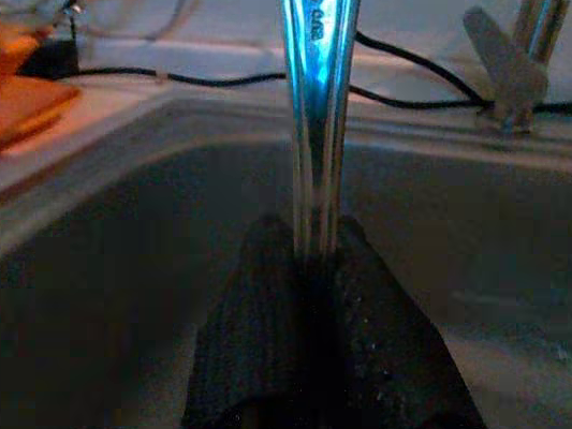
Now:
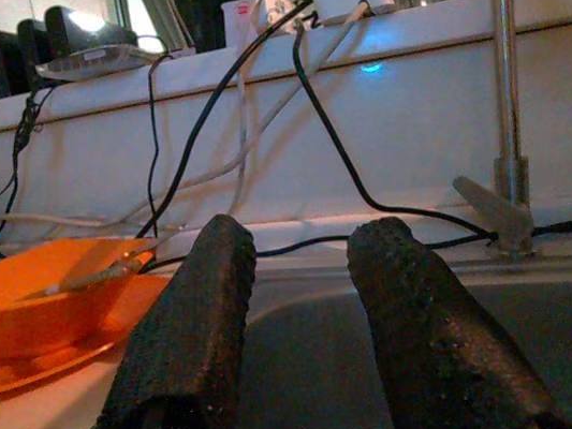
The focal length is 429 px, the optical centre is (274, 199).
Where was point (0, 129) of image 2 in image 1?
out of view
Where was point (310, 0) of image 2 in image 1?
out of view
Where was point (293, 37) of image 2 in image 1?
out of view
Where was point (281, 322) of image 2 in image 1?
[206, 162]
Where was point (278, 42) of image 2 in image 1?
out of view
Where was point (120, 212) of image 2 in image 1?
[33, 1]
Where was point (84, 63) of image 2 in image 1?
out of view
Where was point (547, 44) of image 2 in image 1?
out of view
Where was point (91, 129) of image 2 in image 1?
out of view
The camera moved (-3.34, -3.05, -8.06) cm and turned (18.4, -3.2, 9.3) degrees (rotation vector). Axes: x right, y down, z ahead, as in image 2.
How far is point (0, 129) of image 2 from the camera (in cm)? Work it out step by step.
Same point in image 1: out of view, so can't triangulate
Depth by eye: about 57.7 cm
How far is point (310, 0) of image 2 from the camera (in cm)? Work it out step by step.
Same point in image 1: out of view, so can't triangulate
Depth by eye: about 45.0 cm
